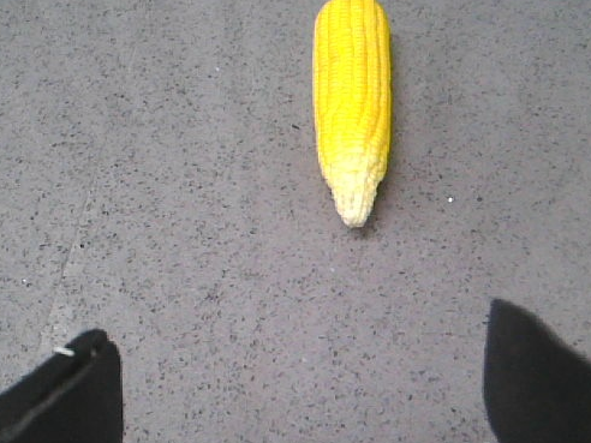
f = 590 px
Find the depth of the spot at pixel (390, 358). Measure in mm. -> Estimated at 297 mm.
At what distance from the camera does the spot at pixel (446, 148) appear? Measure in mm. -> I'd estimate 378 mm.
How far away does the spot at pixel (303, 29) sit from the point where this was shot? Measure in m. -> I'd say 0.451 m.
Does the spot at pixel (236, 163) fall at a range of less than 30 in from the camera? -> Yes
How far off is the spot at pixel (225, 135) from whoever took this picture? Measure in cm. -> Its depth is about 38.6 cm.
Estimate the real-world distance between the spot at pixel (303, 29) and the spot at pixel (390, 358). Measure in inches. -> I get 10.5 in.
